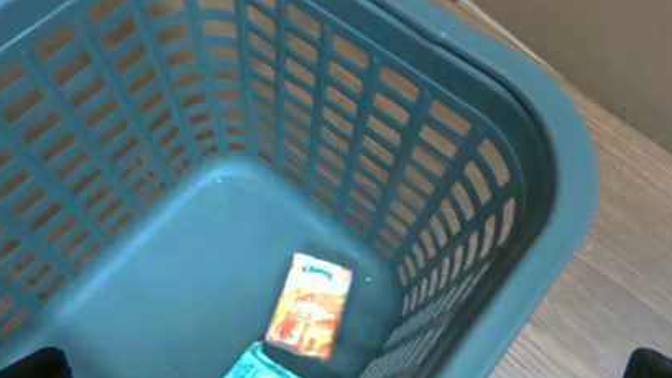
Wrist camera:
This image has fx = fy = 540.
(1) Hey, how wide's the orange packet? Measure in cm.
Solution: Roughly 5.1 cm.
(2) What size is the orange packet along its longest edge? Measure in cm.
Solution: 7.3 cm end to end.
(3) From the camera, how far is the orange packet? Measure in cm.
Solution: Close to 41.6 cm.
